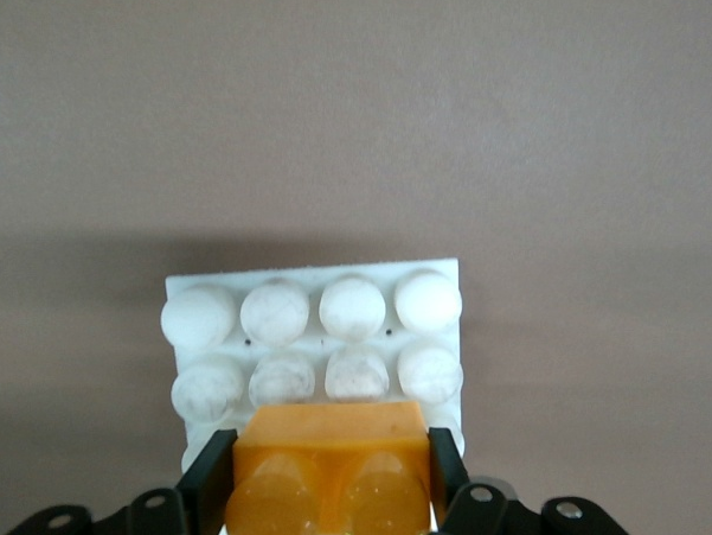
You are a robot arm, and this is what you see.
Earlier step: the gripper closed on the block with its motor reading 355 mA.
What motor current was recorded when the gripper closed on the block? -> 355 mA
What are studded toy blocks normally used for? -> They are pressed together to build toy structures and models.
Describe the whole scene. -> A black gripper holds an orange toy block with rounded studs at the bottom of the view. Just beyond it is a white piece covered in rows of round studs, against a plain greyish-brown surface. A soft shadow falls beside the white piece.
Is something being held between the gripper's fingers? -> Yes, it is.
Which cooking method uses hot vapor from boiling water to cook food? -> Steaming
does the spot at column 206, row 527 exceed 5.6 cm in distance from the camera -> yes
